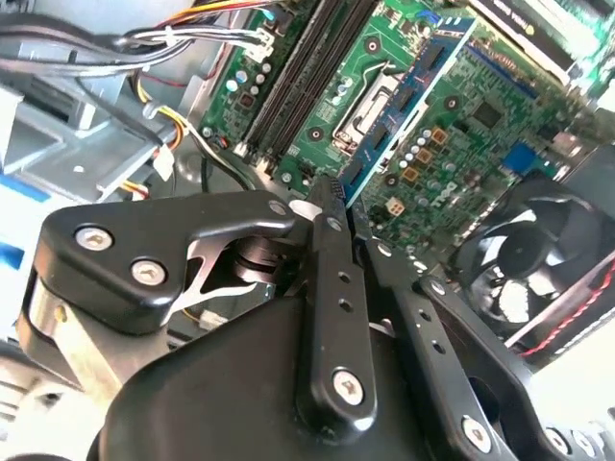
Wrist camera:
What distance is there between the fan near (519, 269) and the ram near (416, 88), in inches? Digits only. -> 5.9
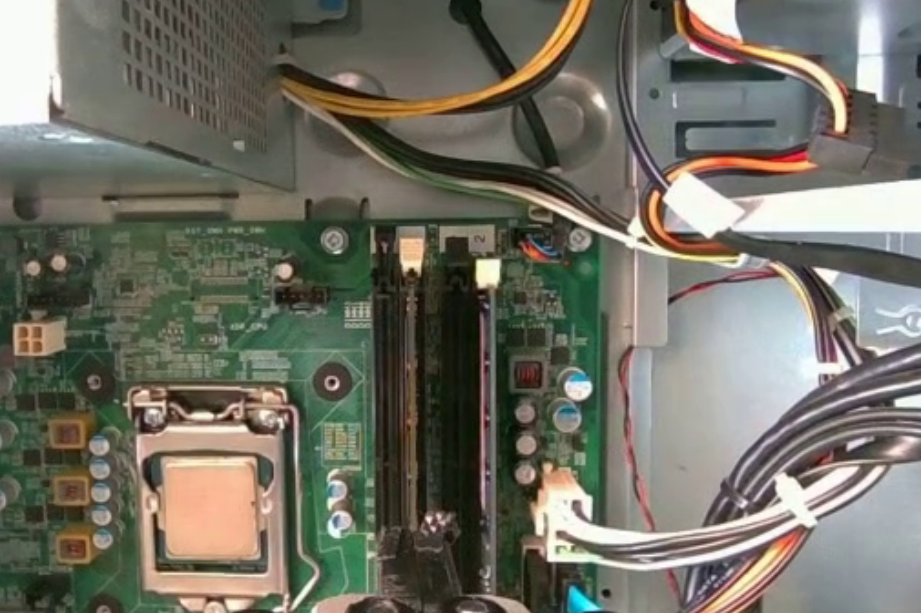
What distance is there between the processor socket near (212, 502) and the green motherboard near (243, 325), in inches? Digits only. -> 2.2
